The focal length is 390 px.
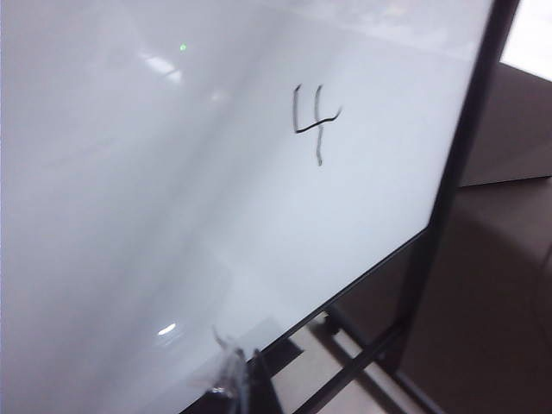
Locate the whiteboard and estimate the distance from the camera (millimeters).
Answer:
[129,216], 286 millimeters

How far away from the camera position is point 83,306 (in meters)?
0.30

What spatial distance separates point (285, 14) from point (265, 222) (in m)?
0.19

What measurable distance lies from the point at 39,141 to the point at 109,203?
6.3cm

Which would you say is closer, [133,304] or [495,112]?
[133,304]

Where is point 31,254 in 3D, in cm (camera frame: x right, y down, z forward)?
(-16.1, 3.0, 25.2)

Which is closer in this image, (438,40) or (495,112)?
(438,40)

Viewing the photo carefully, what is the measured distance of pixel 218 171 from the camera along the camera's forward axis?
1.042 ft

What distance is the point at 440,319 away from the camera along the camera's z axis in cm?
131.4

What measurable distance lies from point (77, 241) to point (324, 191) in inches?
9.92

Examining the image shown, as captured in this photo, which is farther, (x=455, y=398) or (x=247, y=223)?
(x=455, y=398)

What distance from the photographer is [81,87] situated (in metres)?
0.22

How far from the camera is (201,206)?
1.070 feet

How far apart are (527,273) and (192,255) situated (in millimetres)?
1452

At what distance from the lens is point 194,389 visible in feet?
1.54

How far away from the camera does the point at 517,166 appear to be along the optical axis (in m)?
1.69

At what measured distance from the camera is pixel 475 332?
1272 millimetres

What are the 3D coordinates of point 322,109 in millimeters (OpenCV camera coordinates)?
(36, -91, 358)
